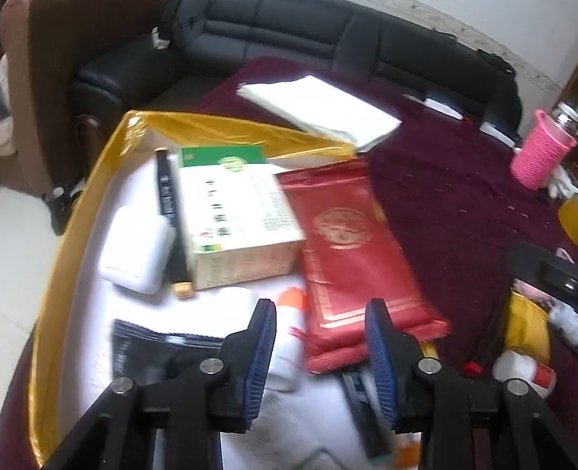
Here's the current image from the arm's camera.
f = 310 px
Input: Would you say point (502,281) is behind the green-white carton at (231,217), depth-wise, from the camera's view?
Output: yep
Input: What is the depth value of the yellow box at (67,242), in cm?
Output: approximately 14.1 cm
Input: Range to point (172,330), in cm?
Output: approximately 16.7 cm
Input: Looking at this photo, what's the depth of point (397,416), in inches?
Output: approximately 2.5 in
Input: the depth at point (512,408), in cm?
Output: approximately 5.1 cm
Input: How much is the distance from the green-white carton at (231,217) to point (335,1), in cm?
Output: approximately 134.9 cm
